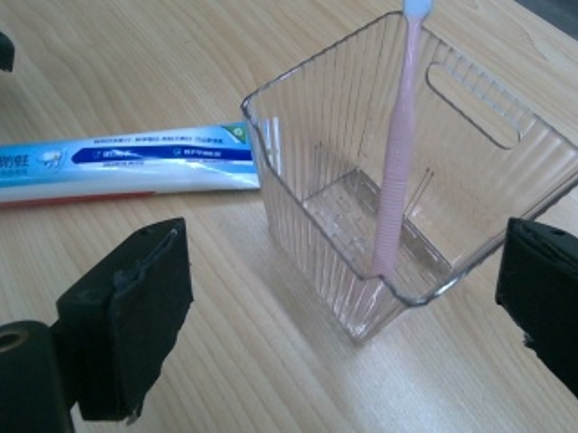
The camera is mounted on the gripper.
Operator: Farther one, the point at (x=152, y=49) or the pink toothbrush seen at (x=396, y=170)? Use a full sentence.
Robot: As for the point at (x=152, y=49) and the pink toothbrush seen at (x=396, y=170), the farther away is the point at (x=152, y=49).
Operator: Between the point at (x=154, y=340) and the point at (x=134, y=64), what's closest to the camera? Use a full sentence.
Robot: Between the point at (x=134, y=64) and the point at (x=154, y=340), the nearer to the camera turns out to be the point at (x=154, y=340).
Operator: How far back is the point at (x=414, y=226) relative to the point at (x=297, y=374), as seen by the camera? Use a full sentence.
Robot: The point at (x=414, y=226) is farther from the camera than the point at (x=297, y=374) by 0.038 m.
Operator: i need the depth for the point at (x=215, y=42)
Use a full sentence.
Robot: Seen from the camera, the point at (x=215, y=42) lies at a depth of 0.342 m.
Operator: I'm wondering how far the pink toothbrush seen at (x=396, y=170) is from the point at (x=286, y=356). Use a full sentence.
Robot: The point at (x=286, y=356) and the pink toothbrush seen at (x=396, y=170) sit about 0.117 m from each other.
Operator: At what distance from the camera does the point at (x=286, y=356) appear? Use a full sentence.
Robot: The point at (x=286, y=356) lies at roughly 0.218 m from the camera.
